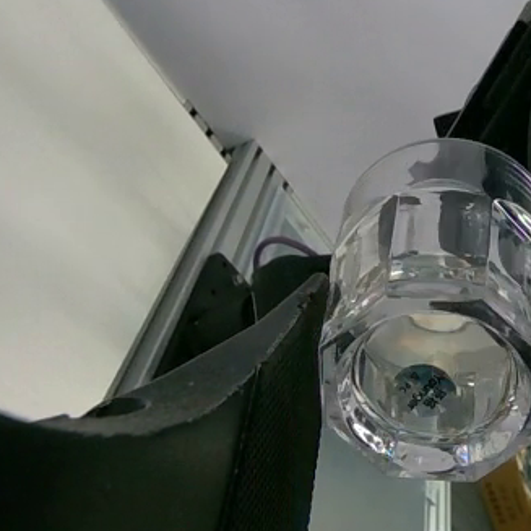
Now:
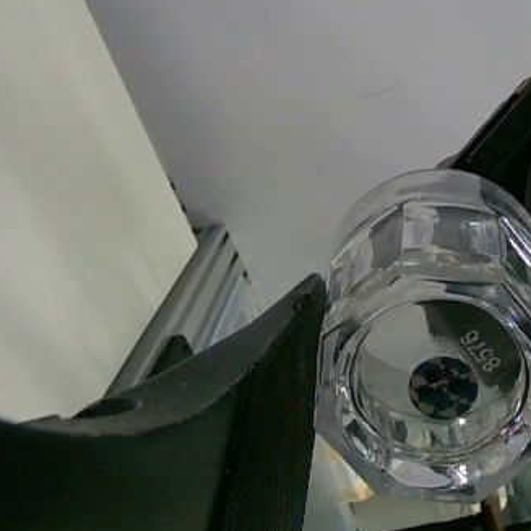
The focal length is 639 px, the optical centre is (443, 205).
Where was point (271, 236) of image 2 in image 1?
[302, 145]
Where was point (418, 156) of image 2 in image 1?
[427, 42]
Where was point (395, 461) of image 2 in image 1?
moved
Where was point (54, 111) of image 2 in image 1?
[44, 66]
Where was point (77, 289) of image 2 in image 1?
[102, 232]
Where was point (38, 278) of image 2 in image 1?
[59, 229]
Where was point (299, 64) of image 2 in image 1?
out of view
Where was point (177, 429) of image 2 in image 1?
on the gripper
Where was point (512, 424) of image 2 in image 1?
moved
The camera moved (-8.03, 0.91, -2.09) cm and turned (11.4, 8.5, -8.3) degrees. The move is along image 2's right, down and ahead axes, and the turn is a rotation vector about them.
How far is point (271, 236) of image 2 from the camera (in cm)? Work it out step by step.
Match in image 1: (302, 145)
Lens distortion: small
With the camera's turn undone = (302, 145) rotated by (-11.4, -8.5, 8.3) degrees = (200, 245)
Parallax in x = 200 - 271 = -71 px
Pixels from centre = 200 - 443 = -243 px
Depth = (focal length × move right - pixels from centre × move ahead) / parallax = (639 × (-8.03) - (-243) × (-2.09)) / (-71) = (-5131.17 - 507.87) / (-71) = -5639.04 / (-71) = 79.4 cm
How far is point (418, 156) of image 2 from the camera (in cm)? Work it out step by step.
Match in image 1: (427, 42)
Lens distortion: small
With the camera's turn undone = (427, 42) rotated by (-11.4, -8.5, 8.3) degrees = (347, 164)
Parallax in x = 347 - 418 = -71 px
Pixels from centre = 347 - 443 = -96 px
Depth = (focal length × move right - pixels from centre × move ahead) / parallax = (639 × (-8.03) - (-96) × (-2.09)) / (-71) = (-5131.17 - 200.64) / (-71) = -5331.81 / (-71) = 75.1 cm
